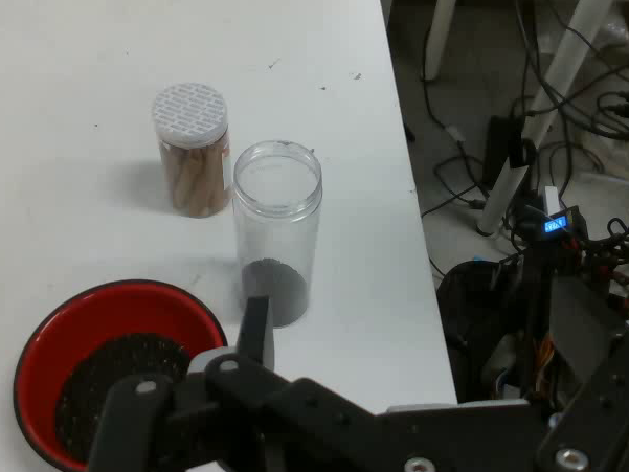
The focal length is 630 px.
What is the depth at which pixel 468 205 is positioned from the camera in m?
1.351

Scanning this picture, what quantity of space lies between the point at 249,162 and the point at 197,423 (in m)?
0.325

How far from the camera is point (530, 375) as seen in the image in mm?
841

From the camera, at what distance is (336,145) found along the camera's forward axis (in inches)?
27.13

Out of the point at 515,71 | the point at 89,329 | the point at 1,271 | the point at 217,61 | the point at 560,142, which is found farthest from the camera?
the point at 515,71

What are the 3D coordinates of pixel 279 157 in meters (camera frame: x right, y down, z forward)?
(-0.024, -0.055, 0.443)

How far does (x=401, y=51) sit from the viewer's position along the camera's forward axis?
1.610m

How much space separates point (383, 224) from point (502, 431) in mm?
524

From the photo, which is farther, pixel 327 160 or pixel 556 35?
pixel 556 35

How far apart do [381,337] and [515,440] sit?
0.457 m

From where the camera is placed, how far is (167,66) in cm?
74.1

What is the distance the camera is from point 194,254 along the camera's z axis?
599mm

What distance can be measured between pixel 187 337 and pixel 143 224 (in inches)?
5.79

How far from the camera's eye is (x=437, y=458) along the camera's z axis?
9.5 centimetres

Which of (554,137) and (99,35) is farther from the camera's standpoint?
(554,137)

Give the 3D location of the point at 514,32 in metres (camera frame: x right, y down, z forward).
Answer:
(0.520, -0.530, 1.665)

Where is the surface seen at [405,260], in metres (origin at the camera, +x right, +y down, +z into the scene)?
(0.088, 0.023, 0.611)

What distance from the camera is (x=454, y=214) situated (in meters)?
1.344

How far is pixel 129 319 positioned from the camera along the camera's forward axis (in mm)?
527

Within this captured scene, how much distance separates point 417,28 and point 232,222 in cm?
121.2

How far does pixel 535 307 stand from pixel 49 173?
628mm

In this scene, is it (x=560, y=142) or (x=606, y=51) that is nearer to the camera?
(x=560, y=142)

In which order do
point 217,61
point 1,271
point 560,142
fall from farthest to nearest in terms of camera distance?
point 560,142, point 217,61, point 1,271
